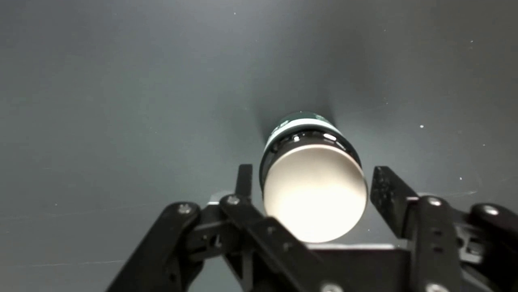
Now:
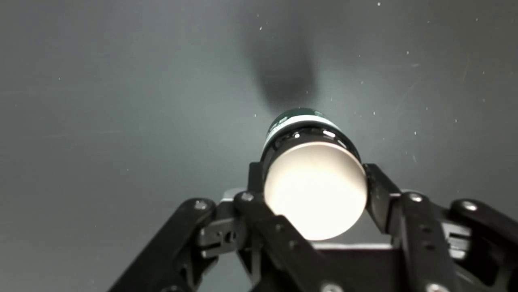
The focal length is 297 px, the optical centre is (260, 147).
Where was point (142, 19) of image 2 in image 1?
[150, 146]
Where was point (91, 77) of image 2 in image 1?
[92, 205]
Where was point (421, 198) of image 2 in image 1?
on the gripper
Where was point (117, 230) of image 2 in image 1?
out of view
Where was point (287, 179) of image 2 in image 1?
moved
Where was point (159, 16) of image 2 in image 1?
[169, 144]
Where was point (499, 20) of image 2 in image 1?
out of view
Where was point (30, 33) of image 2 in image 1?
[30, 161]
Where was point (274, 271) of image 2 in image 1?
on the gripper
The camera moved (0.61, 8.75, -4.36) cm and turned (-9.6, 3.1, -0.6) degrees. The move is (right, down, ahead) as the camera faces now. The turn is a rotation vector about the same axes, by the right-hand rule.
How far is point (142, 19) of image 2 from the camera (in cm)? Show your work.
In image 1: (150, 146)
Lens distortion: small
With the camera's turn undone = (150, 146) rotated by (9.6, -3.1, 0.6) degrees = (130, 94)
Shift in y = 94 - 19 = 75 px
Pixels from centre = 94 - 147 = -53 px
Depth = (focal length × move down - pixels from centre × move ahead) / shift = (297 × 8.75 - (-53) × (-4.36)) / 75 = (2598.75 - 231.08) / 75 = 2367.67 / 75 = 31.6 cm
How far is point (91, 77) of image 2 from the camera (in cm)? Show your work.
In image 1: (92, 205)
Lens distortion: small
With the camera's turn undone = (92, 205) rotated by (9.6, -3.1, 0.6) degrees = (73, 154)
Shift in y = 154 - 77 = 77 px
Pixels from centre = 154 - 147 = 7 px
Depth = (focal length × move down - pixels from centre × move ahead) / shift = (297 × 8.75 - 7 × (-4.36)) / 77 = (2598.75 - (-30.52)) / 77 = 2629.27 / 77 = 34.1 cm
